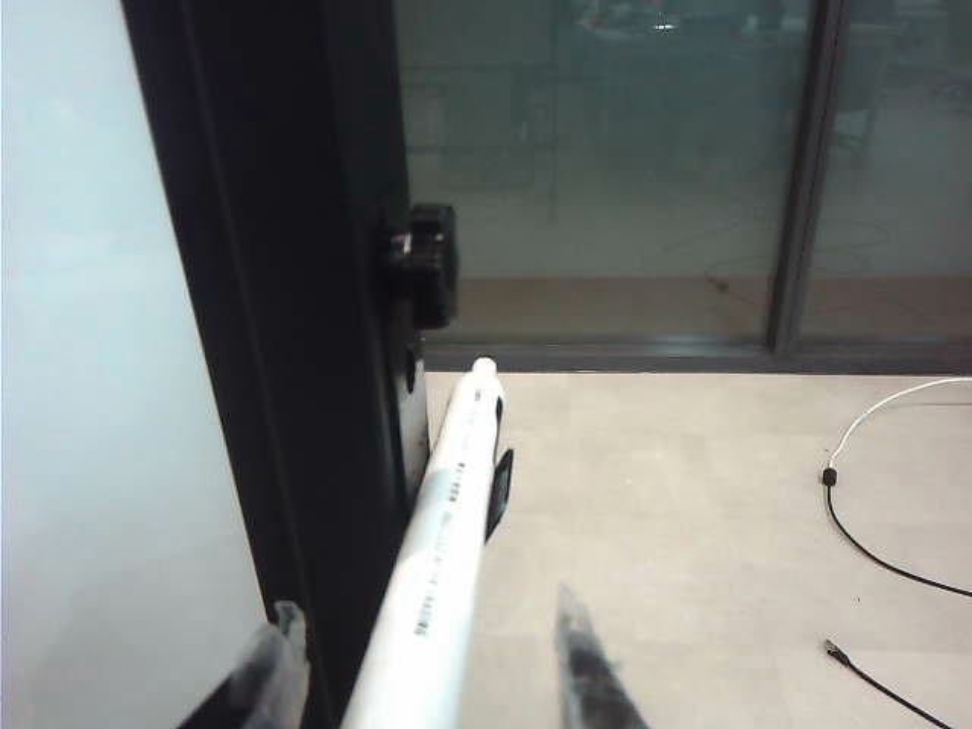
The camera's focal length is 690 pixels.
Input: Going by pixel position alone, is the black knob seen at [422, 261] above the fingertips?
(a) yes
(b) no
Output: a
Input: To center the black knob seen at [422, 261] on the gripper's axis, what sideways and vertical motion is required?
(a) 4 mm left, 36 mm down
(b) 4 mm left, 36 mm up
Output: b
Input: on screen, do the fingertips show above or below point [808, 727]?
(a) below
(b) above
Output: b
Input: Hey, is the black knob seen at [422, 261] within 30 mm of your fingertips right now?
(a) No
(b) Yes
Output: a
